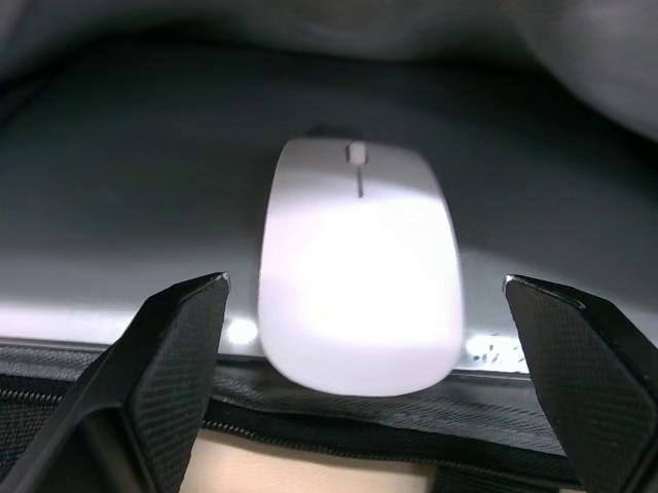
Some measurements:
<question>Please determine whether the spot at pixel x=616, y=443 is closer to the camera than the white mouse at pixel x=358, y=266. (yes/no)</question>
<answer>Yes.</answer>
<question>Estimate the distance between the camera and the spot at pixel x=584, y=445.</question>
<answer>2.8 inches.</answer>
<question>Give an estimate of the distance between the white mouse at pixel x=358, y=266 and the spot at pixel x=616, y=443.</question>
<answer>2.7 inches.</answer>
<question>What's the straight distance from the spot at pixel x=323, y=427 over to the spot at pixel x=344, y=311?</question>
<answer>1.4 inches.</answer>
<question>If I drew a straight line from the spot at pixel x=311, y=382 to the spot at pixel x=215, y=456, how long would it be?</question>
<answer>1.5 inches.</answer>
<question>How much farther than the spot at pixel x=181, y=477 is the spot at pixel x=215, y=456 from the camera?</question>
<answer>1.6 inches.</answer>
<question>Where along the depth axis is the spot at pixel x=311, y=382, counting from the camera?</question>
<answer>3.8 inches.</answer>
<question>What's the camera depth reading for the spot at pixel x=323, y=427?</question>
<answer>4.5 inches.</answer>
